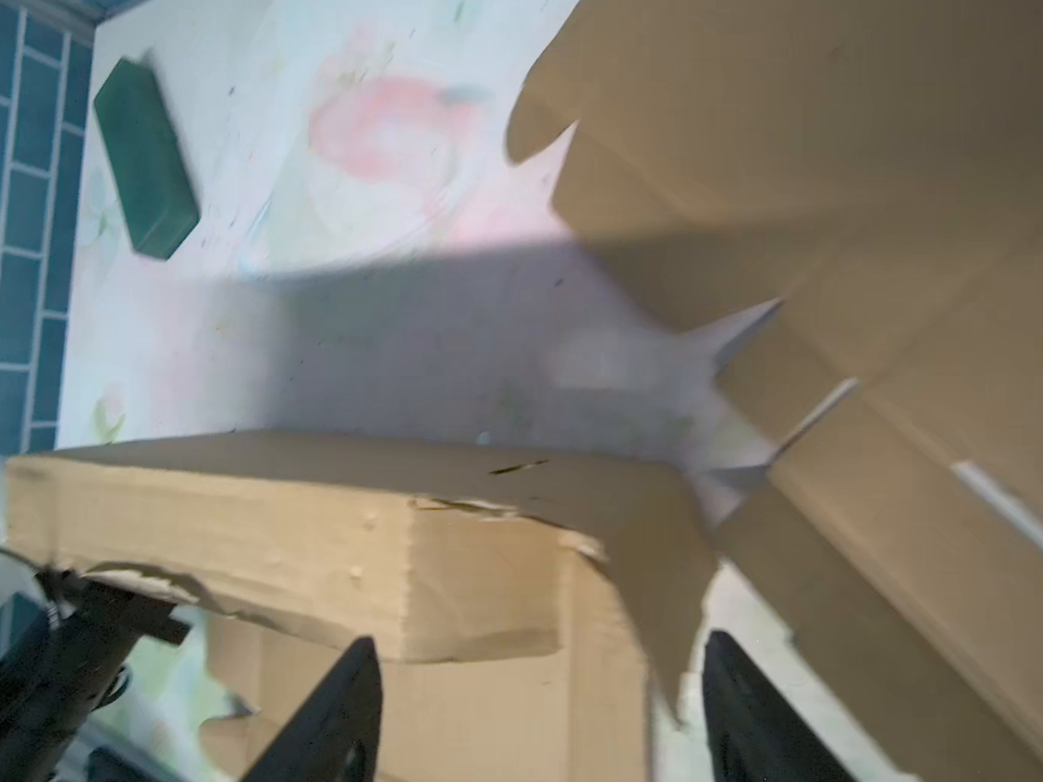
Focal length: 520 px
**Where would the dark green block seen at (160, 209) land, bottom or top, once the image is given a quarter-turn clockwise?
a: bottom
b: top**
b

**Of the two sideways gaps around the dark green block seen at (160, 209), is the gap to the left border the smaller one?
a: yes
b: no**
a

**If I poke the box seen at (910, 111) on its right side, will it slide toward the centre of the photo?
a: yes
b: no**
a

